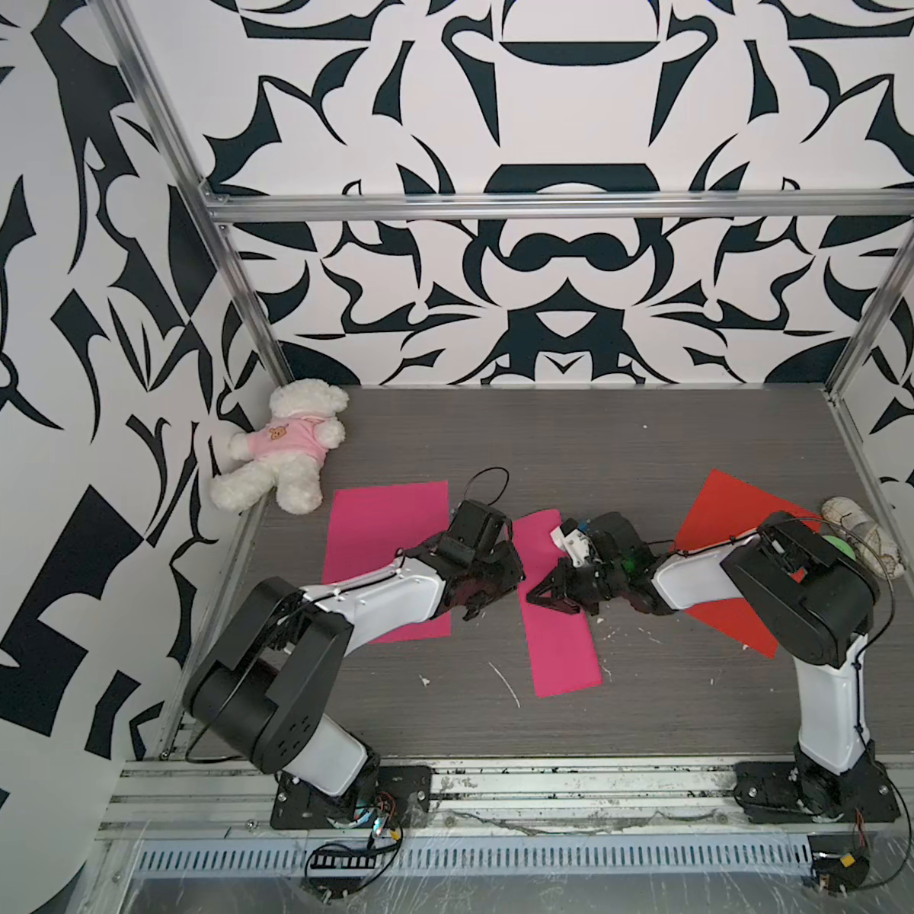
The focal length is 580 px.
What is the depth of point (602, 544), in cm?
80.6
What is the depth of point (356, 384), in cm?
125.1
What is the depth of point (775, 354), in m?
1.224
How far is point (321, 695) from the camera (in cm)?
46.8
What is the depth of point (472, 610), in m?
0.838
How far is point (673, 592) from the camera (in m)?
0.711
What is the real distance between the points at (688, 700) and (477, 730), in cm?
30.7
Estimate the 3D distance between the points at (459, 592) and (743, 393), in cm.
83.9
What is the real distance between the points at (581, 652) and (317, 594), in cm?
47.3
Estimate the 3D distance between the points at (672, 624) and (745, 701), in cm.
14.5
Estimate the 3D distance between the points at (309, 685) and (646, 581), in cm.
43.2
